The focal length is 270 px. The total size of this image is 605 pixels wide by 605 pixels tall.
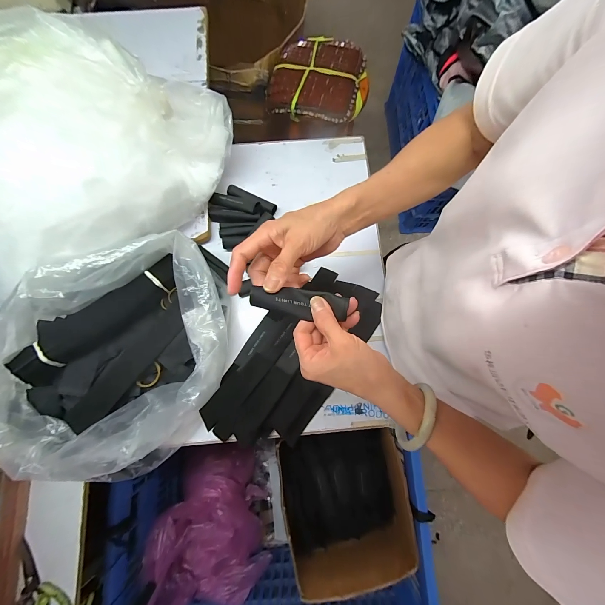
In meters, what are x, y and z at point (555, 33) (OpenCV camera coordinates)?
(0.196, -0.208, 0.209)

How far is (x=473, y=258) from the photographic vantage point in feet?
0.782

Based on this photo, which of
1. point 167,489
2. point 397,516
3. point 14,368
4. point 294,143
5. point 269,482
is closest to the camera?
point 14,368

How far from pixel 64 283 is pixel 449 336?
0.512m

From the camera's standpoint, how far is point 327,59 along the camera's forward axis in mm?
841

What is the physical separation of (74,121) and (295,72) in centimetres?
72.2

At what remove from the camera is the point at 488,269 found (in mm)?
221

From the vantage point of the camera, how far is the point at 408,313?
1.393 feet

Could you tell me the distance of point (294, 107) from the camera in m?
0.837

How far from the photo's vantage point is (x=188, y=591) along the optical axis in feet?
2.707

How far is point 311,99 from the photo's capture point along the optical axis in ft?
2.718

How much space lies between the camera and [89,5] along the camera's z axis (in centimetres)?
70.1

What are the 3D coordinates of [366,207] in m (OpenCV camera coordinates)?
(0.071, -0.105, 0.299)

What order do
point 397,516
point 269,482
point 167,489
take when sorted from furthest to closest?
point 269,482
point 167,489
point 397,516

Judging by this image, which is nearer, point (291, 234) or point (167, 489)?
point (291, 234)

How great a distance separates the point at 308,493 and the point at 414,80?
1621mm

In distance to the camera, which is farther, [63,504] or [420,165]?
[63,504]

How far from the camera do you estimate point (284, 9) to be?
3.895 ft

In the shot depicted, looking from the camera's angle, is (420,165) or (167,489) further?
(167,489)

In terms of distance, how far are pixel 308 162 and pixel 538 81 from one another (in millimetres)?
437

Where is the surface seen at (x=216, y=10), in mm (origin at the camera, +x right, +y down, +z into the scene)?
(-413, -1400, 1295)

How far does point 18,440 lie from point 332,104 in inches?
40.98

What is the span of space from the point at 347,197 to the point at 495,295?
0.166 meters
